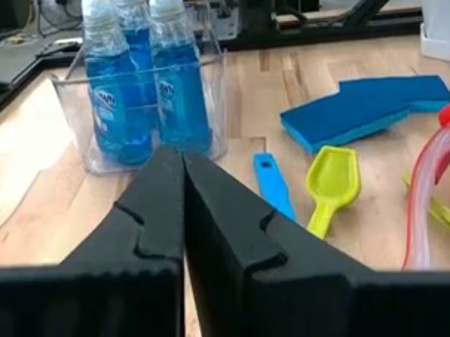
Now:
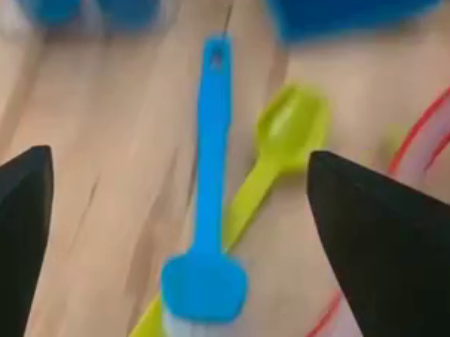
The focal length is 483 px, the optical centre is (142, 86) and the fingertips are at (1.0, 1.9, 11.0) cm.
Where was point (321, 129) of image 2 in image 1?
[356, 176]
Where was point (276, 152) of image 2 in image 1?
[329, 192]
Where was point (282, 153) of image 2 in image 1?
[334, 192]
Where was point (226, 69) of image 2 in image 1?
[275, 169]
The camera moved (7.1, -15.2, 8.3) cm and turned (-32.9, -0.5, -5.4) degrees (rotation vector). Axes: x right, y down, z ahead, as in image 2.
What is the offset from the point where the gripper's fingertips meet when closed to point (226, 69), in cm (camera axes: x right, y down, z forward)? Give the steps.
Match in image 1: (275, 169)
Lens distortion: small
Without the rotation = (275, 169) rotated by (32.9, 0.5, 5.4) degrees = (293, -106)
Parallax in y = -106 - 69 = -175 px
Pixels from centre = -106 - 86 = -192 px
Depth = (focal length * move down - pixels from centre * move ahead) / parallax = (483 * (-15.2) - (-192) * 8.3) / (-175) = (-7341.6 - (-1593.6)) / (-175) = -5748 / (-175) = 32.8 cm
Right of the camera = (x - centre x) * depth / focal length = (226 - 142) * 32.8 / 483 = 5.7 cm
Down from the camera = (y - centre y) * depth / focal length = (69 - 86) * 32.8 / 483 = -1.2 cm
From the fingertips = (right, down, depth) - fingertips = (5.7, -1.2, 32.8) - (1.0, 1.9, 11.0) = (4.7, -3.1, 21.8) cm
Between the fingers? no
